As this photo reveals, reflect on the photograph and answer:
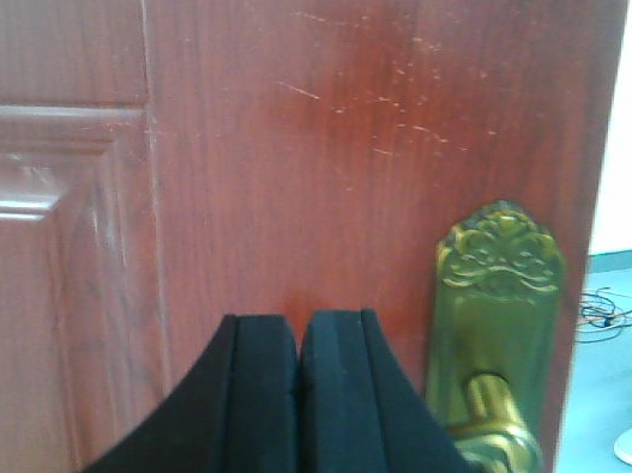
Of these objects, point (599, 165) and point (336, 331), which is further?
point (599, 165)

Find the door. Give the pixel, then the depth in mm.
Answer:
(286, 121), 263 mm

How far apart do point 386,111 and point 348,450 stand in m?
0.204

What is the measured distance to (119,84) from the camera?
25.7 cm

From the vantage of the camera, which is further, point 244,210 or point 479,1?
point 244,210

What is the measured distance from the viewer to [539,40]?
249 millimetres

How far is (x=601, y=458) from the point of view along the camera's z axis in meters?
2.229

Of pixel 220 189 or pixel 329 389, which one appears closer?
pixel 329 389

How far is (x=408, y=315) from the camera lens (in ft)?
0.995

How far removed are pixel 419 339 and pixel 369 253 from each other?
5.4cm

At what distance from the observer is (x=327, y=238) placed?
0.948ft

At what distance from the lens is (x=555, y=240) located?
0.921ft

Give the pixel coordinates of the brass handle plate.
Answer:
(499, 301)

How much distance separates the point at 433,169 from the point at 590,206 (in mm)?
76

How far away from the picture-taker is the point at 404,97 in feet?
0.848

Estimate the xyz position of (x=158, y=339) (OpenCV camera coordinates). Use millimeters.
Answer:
(-84, 55, 318)

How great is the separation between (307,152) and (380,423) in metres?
0.198

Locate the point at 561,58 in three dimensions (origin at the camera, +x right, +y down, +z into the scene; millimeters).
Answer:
(104, -76, 252)

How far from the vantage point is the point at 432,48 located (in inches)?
9.83
